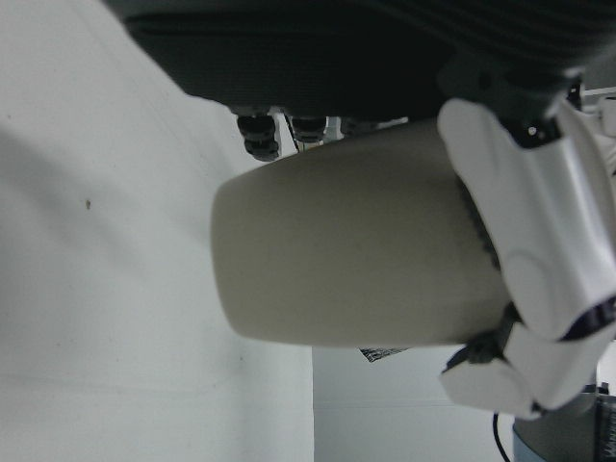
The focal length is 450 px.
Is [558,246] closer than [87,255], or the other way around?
[558,246]

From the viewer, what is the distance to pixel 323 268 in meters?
0.11

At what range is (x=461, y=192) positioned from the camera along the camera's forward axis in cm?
10.4

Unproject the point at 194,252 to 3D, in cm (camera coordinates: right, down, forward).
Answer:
(-13.2, 2.7, 51.4)

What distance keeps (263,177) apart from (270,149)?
0.04 metres

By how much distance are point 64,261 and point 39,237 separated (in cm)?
2.6

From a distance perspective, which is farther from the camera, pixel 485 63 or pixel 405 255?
pixel 405 255

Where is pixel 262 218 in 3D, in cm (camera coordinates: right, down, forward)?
(-1.3, -0.3, 12.2)

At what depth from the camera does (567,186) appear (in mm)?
73

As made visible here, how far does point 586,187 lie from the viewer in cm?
7.5

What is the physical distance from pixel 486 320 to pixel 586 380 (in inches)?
1.01

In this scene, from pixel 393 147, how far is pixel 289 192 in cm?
3.0

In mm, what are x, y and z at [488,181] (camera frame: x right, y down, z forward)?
(32, -9, 79)

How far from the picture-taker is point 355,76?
0.09 meters

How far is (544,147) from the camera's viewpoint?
2.83 inches

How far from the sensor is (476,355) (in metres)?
0.10

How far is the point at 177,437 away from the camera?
44.0 cm

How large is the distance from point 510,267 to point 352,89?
4.6cm

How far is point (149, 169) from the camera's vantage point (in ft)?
1.40

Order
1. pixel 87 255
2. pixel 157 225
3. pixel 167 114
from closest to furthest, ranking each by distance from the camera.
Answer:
pixel 87 255 → pixel 157 225 → pixel 167 114

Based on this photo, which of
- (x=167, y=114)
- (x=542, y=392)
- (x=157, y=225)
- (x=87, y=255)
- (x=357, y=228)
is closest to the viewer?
(x=542, y=392)

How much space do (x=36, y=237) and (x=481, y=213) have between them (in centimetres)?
28.4

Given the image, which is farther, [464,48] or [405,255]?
[405,255]
